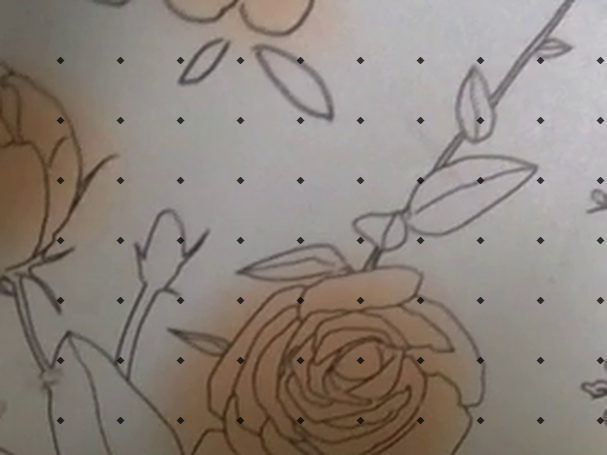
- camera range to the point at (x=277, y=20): 74 mm.
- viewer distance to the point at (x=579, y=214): 80 mm.
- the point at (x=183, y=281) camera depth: 80 mm.
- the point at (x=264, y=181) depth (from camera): 77 mm.
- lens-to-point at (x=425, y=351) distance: 83 mm.
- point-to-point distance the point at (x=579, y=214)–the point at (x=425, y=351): 19 mm.
